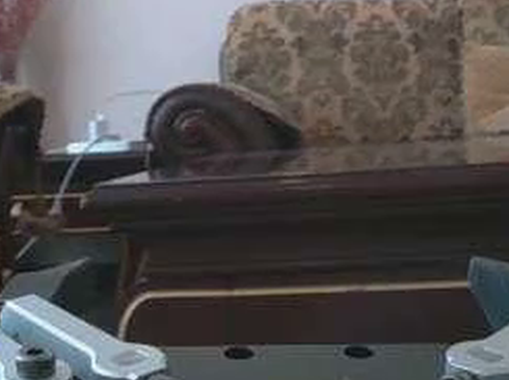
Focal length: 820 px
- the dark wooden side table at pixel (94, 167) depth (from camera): 212.5 cm
